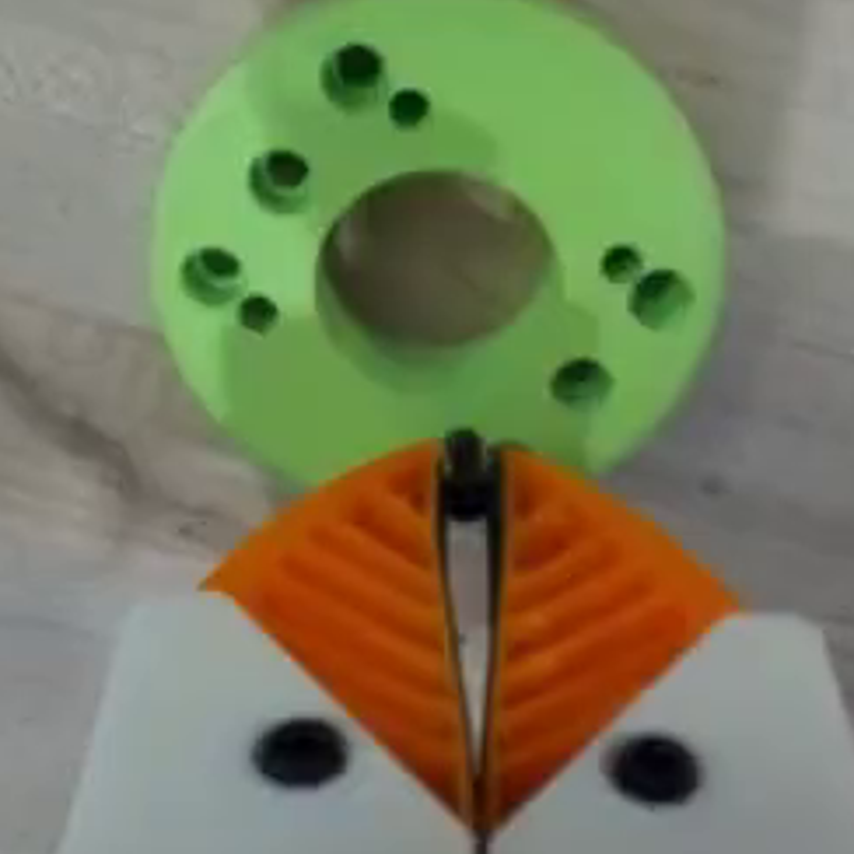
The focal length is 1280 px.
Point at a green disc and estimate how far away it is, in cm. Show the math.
Location: (435, 71)
Edges: (157, 237), (720, 215)
Size in the image = sqrt((720 - 157)^2 + (237 - 215)^2) = 563 px
Physical size: about 8.6 cm
Depth = focal length * physical size / size in the image = 1280 * 8.6 / 563 = 19.6 cm
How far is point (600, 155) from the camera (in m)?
0.190
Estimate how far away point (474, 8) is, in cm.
18.0
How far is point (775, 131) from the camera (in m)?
0.208
